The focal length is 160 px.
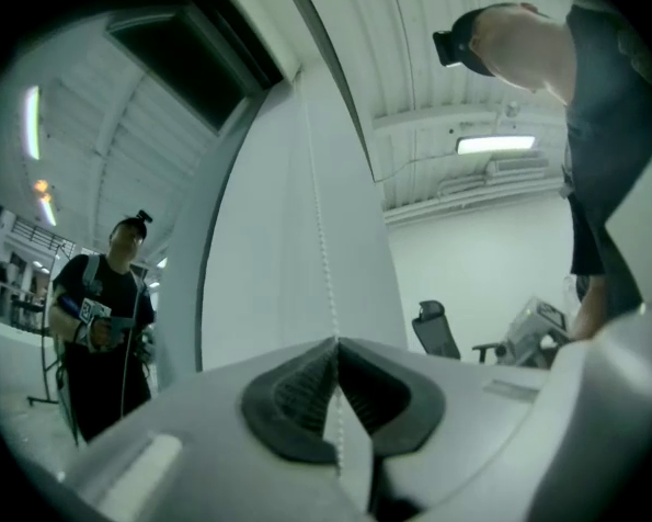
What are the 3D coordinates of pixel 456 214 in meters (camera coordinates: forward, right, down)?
(2.091, 1.998, -0.712)

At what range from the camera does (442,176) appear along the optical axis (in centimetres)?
183.3

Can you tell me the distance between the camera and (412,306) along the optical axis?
2030 mm

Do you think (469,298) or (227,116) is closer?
(227,116)

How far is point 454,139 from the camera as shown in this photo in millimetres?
1305

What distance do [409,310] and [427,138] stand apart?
6.875 ft

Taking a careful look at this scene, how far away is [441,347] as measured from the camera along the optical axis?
3.370 feet

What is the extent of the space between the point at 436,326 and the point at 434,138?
188.5cm

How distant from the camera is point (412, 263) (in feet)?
7.22

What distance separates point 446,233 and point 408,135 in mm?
1505

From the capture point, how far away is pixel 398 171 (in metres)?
1.79

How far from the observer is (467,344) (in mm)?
1648

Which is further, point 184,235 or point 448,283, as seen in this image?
point 448,283

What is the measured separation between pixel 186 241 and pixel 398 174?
88.53 inches

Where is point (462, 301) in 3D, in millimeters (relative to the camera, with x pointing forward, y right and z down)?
(1810, 1834, 545)

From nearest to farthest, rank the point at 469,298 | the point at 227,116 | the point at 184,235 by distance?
1. the point at 184,235
2. the point at 227,116
3. the point at 469,298

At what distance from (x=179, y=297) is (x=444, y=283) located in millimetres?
2568

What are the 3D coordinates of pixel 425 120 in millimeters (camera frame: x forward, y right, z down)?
(1056, 882, -1252)

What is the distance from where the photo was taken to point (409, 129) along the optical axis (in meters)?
1.29

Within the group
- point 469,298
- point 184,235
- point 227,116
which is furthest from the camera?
point 469,298

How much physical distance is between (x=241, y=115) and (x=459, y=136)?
6.904 feet

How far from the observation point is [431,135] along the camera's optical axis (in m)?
1.31
